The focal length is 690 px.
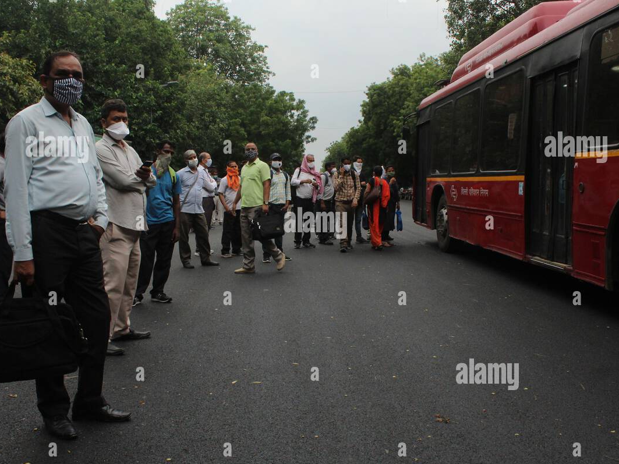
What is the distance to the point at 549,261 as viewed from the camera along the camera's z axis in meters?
8.11

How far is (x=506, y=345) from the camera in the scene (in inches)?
225

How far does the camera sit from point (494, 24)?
24902 millimetres

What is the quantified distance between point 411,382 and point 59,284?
2429mm

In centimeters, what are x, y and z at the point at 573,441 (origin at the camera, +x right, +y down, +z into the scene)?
(140, 111, 360)

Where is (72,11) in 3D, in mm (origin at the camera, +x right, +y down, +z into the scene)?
(-11304, -10493, 33084)

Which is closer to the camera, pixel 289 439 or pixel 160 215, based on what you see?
pixel 289 439

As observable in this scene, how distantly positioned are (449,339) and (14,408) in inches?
139

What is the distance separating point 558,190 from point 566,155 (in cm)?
50

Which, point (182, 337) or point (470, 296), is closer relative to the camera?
point (182, 337)

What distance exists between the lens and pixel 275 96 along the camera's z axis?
192 ft

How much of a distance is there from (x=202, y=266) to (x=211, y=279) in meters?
1.51

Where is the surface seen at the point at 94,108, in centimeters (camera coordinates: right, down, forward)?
(-961, -551, 3089)

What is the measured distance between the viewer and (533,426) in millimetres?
3826

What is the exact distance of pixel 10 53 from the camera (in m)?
30.4

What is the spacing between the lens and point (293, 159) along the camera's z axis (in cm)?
6460

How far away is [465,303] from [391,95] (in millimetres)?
58709

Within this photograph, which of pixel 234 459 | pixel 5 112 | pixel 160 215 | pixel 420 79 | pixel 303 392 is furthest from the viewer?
pixel 420 79

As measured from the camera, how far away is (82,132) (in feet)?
13.0

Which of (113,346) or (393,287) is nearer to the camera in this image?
(113,346)

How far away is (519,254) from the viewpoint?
29.4ft

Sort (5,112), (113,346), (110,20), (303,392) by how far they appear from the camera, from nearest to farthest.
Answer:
(303,392)
(113,346)
(5,112)
(110,20)

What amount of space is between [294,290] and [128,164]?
351 centimetres
